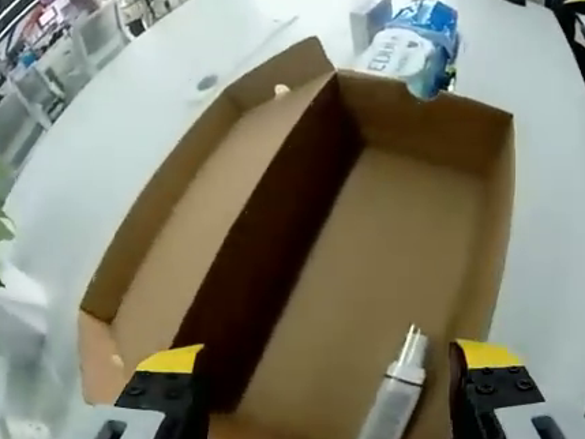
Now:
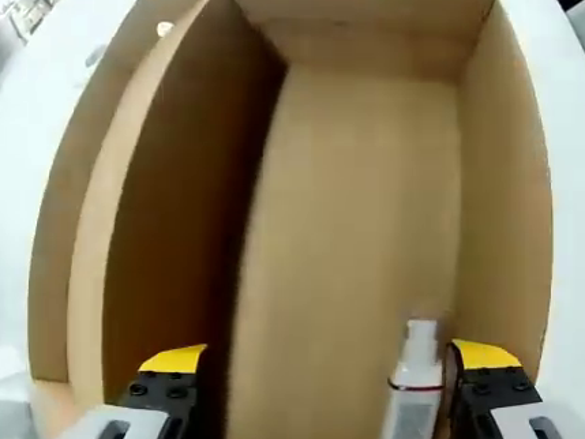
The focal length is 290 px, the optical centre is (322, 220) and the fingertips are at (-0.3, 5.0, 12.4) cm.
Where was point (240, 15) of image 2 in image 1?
[339, 100]
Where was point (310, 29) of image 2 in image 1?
[385, 121]
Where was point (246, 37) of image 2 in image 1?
[340, 117]
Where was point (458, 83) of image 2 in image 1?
[484, 178]
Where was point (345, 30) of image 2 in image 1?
[409, 127]
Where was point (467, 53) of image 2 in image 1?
[491, 157]
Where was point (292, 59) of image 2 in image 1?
[368, 140]
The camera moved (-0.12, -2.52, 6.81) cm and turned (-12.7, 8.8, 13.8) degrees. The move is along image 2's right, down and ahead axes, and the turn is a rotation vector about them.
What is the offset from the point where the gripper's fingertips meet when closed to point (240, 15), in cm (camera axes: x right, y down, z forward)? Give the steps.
Same point in image 1: (339, 100)
Lens distortion: too large to triangulate
Depth: about 13.6 cm
Right of the camera: about -4.9 cm
Down from the camera: about -12.3 cm
From the fingertips = (right, down, depth) - fingertips = (-4.9, -12.3, 13.6) - (-0.3, 5.0, 12.4) = (-4.6, -17.3, 1.2) cm
Is that point where the fingertips would close? no
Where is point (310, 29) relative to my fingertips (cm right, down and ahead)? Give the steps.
Same point in image 1: (385, 121)
Lens distortion: too large to triangulate
Depth: about 15.2 cm
Right of the camera: about -0.8 cm
Down from the camera: about -11.9 cm
From the fingertips = (right, down, depth) - fingertips = (-0.8, -11.9, 15.2) - (-0.3, 5.0, 12.4) = (-0.5, -16.9, 2.8) cm
Is that point where the fingertips would close? no
